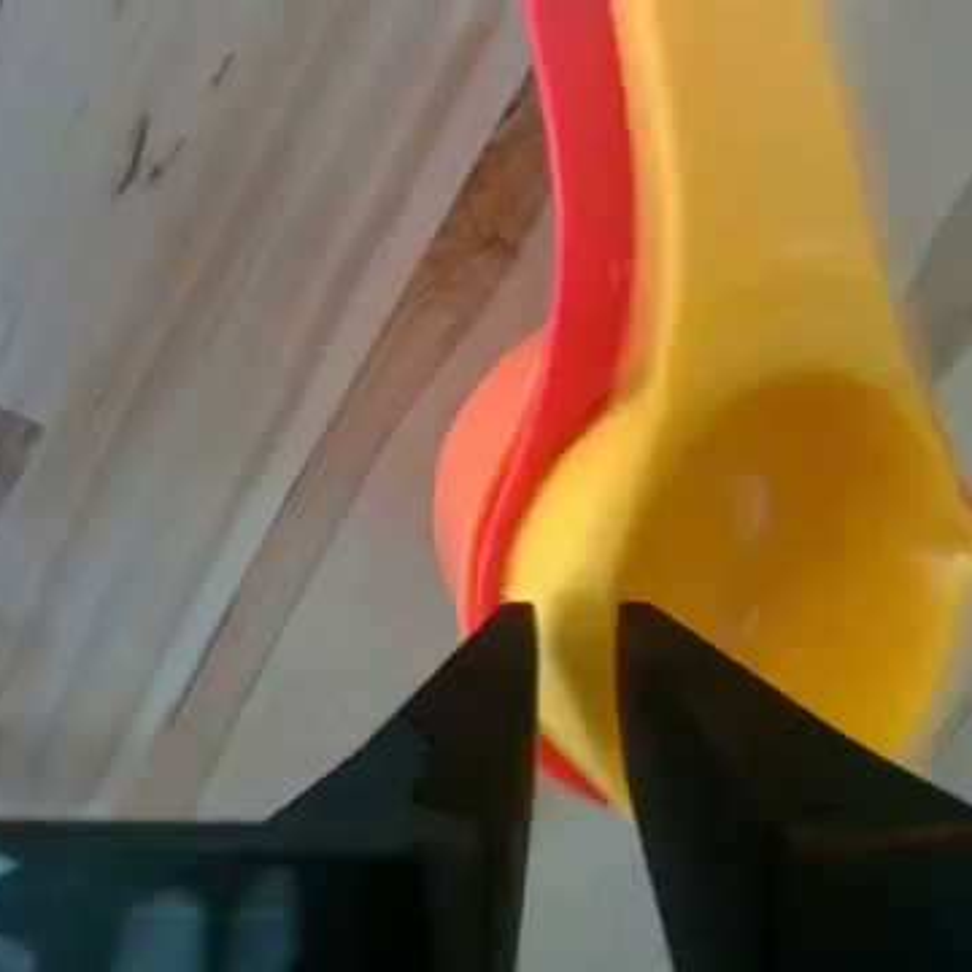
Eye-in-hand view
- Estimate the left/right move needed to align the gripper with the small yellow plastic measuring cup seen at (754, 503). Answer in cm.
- Right by 3 cm
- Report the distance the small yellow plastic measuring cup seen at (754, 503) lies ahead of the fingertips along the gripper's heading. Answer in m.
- About 0.02 m
